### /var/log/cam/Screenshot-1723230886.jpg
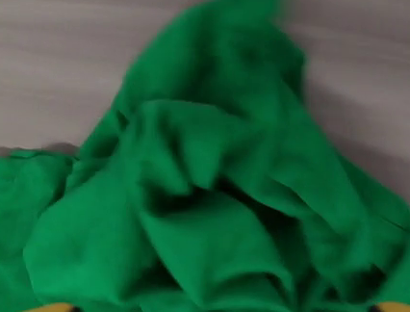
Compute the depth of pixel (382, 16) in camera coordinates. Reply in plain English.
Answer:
The camera sees pixel (382, 16) at a depth of 24.6 centimeters.
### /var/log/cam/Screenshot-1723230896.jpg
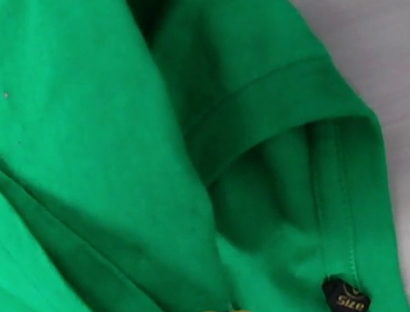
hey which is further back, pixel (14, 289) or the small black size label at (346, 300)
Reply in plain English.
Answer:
Between pixel (14, 289) and the small black size label at (346, 300), the object deeper in the scene is pixel (14, 289).
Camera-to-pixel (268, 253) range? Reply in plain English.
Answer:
The camera sees pixel (268, 253) at a depth of 13.5 centimeters.
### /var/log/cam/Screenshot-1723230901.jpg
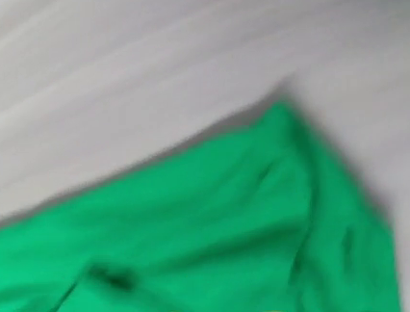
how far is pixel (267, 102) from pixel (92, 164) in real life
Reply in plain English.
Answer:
Between pixel (92, 164) and pixel (267, 102), the distance is 11.4 centimeters.
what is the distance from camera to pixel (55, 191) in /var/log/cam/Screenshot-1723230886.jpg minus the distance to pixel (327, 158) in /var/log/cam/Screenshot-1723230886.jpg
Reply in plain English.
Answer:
The depth of pixel (55, 191) in /var/log/cam/Screenshot-1723230886.jpg minus the depth of pixel (327, 158) in /var/log/cam/Screenshot-1723230886.jpg comes out to 4.6 centimeters.
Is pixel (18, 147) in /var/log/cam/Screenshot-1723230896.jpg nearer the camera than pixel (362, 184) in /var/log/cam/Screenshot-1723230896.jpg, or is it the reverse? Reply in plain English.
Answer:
Between pixel (18, 147) in /var/log/cam/Screenshot-1723230896.jpg and pixel (362, 184) in /var/log/cam/Screenshot-1723230896.jpg, the one more in the foreground is pixel (362, 184) in /var/log/cam/Screenshot-1723230896.jpg.
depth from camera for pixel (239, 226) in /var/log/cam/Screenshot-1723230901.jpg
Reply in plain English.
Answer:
Along the camera's viewing axis, pixel (239, 226) in /var/log/cam/Screenshot-1723230901.jpg is 21.9 centimeters out.
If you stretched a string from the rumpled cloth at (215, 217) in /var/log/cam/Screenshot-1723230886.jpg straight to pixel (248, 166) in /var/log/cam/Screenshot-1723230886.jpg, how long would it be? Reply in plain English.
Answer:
Going straight from the rumpled cloth at (215, 217) in /var/log/cam/Screenshot-1723230886.jpg to pixel (248, 166) in /var/log/cam/Screenshot-1723230886.jpg covers 3.5 centimeters.
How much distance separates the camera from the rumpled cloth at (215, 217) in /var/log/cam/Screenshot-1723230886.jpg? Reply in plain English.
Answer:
The depth at the rumpled cloth at (215, 217) in /var/log/cam/Screenshot-1723230886.jpg is 21.1 centimeters.
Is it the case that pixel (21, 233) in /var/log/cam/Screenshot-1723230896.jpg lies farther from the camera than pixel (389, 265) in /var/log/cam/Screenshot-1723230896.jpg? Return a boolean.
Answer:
True
